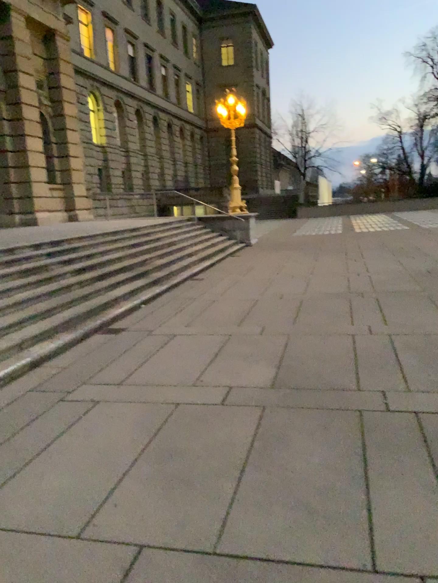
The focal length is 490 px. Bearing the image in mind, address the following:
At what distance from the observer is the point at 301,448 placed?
3246mm

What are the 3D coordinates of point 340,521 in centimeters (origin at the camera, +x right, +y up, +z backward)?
(63, -122, -249)

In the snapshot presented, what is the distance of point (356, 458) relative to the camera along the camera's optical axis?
3.09 metres

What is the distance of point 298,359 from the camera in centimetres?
499

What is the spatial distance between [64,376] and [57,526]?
95.6 inches

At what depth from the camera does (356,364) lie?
4723 mm

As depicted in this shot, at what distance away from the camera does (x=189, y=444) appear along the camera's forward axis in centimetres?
341

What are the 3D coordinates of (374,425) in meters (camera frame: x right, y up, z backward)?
(1.12, -1.01, -3.49)

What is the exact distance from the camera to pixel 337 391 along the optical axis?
4.12 m

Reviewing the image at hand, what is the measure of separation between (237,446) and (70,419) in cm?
147

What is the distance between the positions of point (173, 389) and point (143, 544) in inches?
80.4

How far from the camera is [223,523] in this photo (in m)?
2.54

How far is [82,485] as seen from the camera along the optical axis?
299cm

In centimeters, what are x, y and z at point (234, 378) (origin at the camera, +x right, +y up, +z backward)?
(16, -89, -463)

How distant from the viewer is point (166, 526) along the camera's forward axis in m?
2.55

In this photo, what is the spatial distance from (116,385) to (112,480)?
5.40 ft
